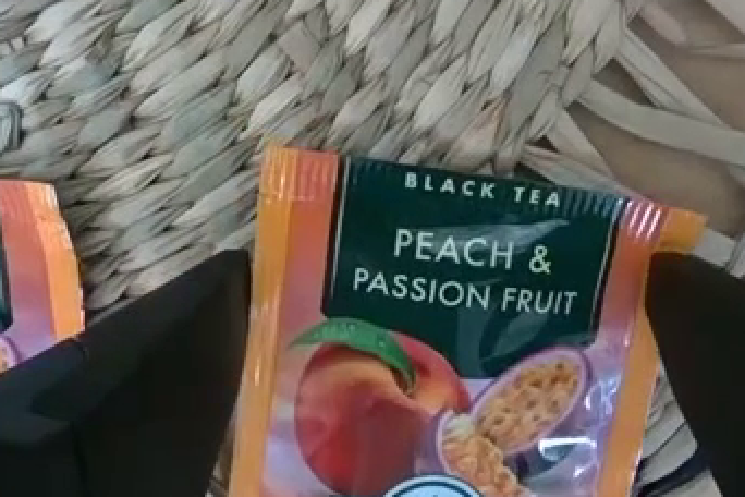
move needed by the fingertips to reach the targeted tea sachet at pixel <452, 356>, gripper frame
Report lengths in centimetres. Answer: left 0.1 centimetres / down 0.8 centimetres / back 1.0 centimetres
